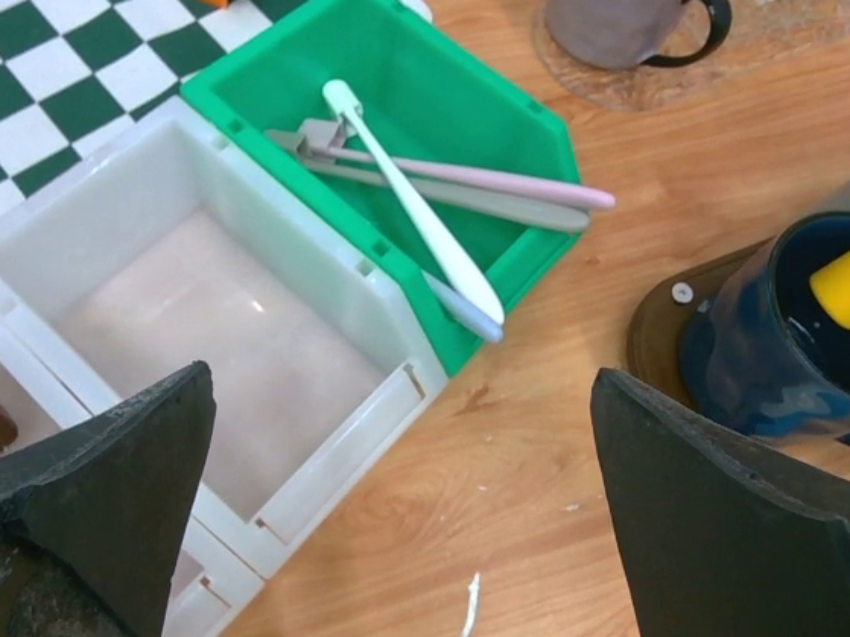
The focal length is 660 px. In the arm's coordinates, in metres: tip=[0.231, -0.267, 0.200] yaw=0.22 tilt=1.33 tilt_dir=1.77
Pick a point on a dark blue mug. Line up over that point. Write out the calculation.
Dark blue mug: pixel (792, 379)
Spot straight below the gripper: (361, 506)
Offset right in the image ≈ 0.162 m
Offset up in the image ≈ 0.038 m
Image right, in the arm's axes = (cos(yaw), sin(yaw)) = (cos(0.22), sin(0.22)) = (0.976, 0.218)
Image up, in the arm's axes = (-sin(yaw), cos(yaw)) = (-0.218, 0.976)
Move = offset right × image right + offset up × image up = 0.162 × (0.976, 0.218) + 0.038 × (-0.218, 0.976) = (0.150, 0.072) m
Goal = tip + move = (0.231, -0.267) + (0.150, 0.072) = (0.381, -0.195) m
Length of the move = √(0.150² + 0.072²) = 0.166 m
Lined up before moving (within 0.02 m)? 0.166 ≥ 0.02, so no
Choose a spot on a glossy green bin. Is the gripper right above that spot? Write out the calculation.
Glossy green bin: pixel (447, 113)
Spot straight below the gripper: (361, 506)
Offset right in the image ≈ 0.036 m
Offset up in the image ≈ 0.201 m
Image right, in the arm's axes = (cos(yaw), sin(yaw)) = (cos(0.22), sin(0.22)) = (0.976, 0.218)
Image up, in the arm's axes = (-sin(yaw), cos(yaw)) = (-0.218, 0.976)
Move = offset right × image right + offset up × image up = 0.036 × (0.976, 0.218) + 0.201 × (-0.218, 0.976) = (-0.009, 0.204) m
Goal = tip + move = (0.231, -0.267) + (-0.009, 0.204) = (0.222, -0.063) m
Length of the move = √((-0.009)² + 0.204²) = 0.204 m
Lined up (within 0.02 m)? 0.204 ≥ 0.02, so no
